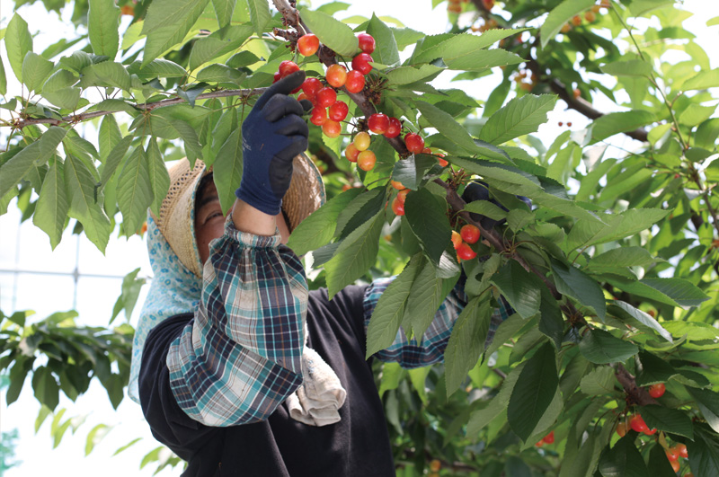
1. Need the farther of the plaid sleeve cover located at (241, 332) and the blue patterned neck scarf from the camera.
The blue patterned neck scarf.
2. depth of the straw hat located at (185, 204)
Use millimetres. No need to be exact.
1487 millimetres.
